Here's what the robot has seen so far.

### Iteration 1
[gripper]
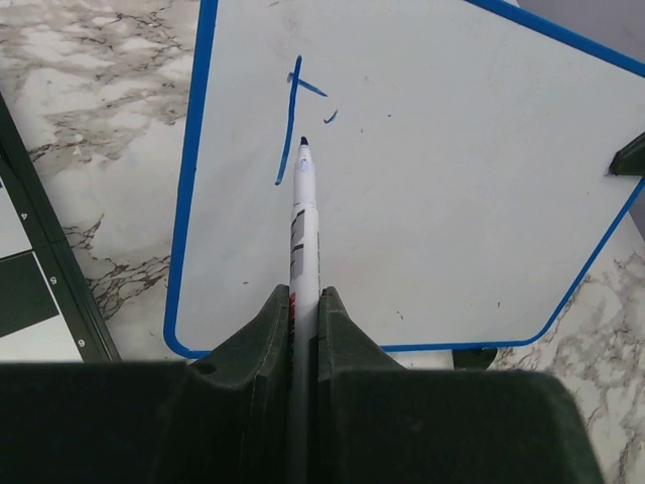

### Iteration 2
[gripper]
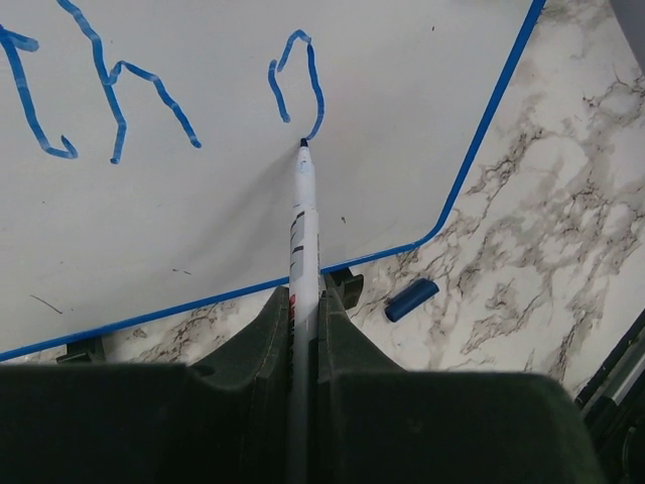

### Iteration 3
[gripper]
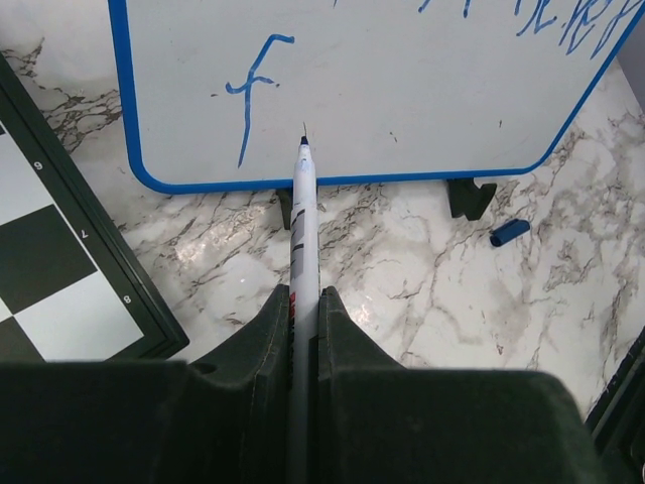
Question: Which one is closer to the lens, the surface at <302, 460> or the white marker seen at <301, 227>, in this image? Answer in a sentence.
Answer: Between the surface at <302, 460> and the white marker seen at <301, 227>, the one closer to the camera is the surface at <302, 460>.

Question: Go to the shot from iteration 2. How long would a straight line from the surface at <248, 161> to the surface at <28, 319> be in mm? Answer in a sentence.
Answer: distance from the surface at <248, 161> to the surface at <28, 319> is roughly 120 millimeters

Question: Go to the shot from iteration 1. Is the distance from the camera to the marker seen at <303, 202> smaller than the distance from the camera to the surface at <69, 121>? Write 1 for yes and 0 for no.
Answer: 1

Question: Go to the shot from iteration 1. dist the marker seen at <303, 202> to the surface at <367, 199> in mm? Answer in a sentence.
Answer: A straight line from the marker seen at <303, 202> to the surface at <367, 199> would be 71 millimeters long.

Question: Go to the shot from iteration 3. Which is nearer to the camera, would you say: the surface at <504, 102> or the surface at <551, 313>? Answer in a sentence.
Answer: For the surface at <504, 102> versus the surface at <551, 313>, closer to the camera is the surface at <504, 102>.

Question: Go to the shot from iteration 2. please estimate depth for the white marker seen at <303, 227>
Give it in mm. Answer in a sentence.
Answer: The white marker seen at <303, 227> is at a depth of 136 millimeters.

